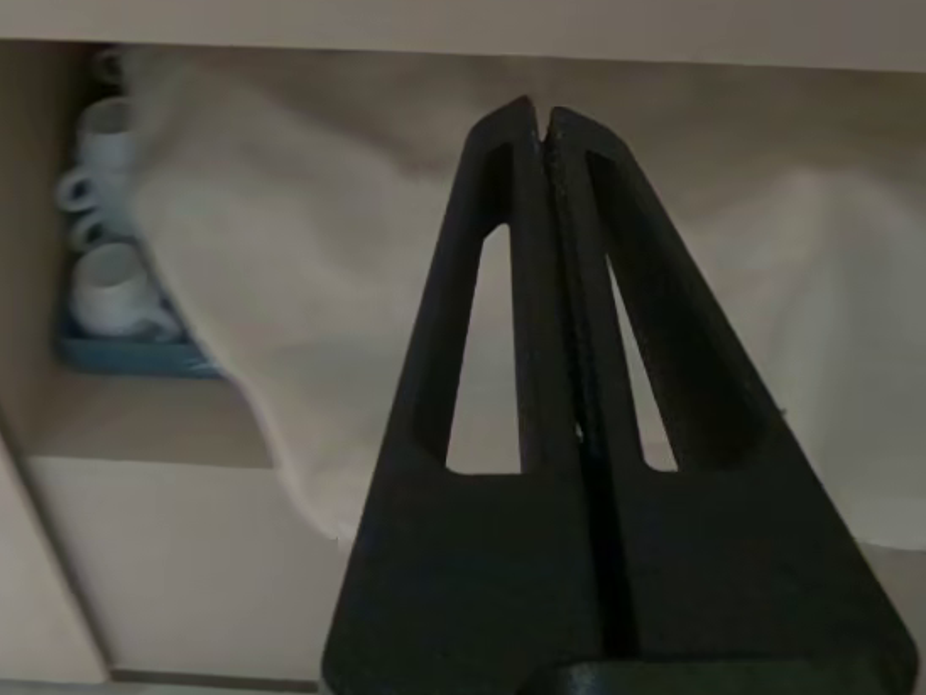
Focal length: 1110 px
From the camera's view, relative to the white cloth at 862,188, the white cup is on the left.
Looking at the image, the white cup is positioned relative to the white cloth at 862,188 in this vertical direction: down.
